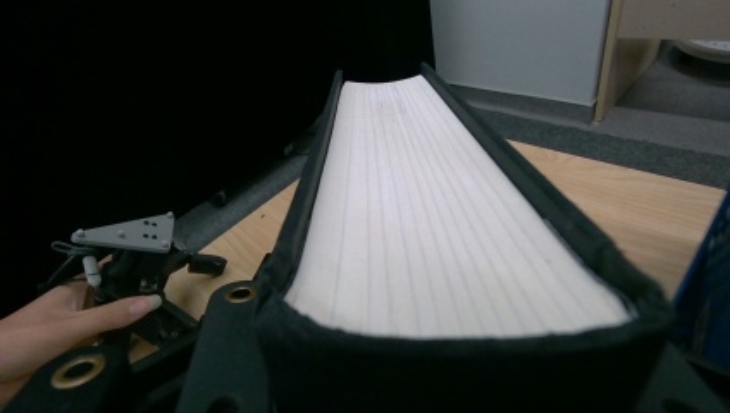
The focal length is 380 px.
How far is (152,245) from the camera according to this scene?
329 millimetres

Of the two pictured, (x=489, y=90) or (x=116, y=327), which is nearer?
(x=116, y=327)

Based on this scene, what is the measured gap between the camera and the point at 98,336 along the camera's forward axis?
330 millimetres

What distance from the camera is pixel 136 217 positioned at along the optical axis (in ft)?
4.487

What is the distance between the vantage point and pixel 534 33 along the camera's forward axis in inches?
54.80

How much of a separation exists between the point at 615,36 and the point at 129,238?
1.515 metres

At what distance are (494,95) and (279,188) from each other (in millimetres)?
1043

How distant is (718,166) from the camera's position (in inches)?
44.62

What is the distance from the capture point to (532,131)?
4.931 feet

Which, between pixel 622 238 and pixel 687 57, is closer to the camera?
pixel 622 238

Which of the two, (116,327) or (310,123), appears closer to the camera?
(116,327)

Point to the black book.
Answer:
(431,207)

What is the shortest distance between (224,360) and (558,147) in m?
1.548

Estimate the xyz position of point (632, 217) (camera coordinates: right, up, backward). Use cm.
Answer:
(26.8, -1.2, -37.0)

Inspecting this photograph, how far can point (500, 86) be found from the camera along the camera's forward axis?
1623 millimetres

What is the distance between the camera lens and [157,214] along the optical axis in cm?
142.4

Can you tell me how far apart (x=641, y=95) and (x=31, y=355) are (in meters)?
1.917

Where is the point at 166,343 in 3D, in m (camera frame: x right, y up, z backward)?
(-0.178, -0.124, -0.335)
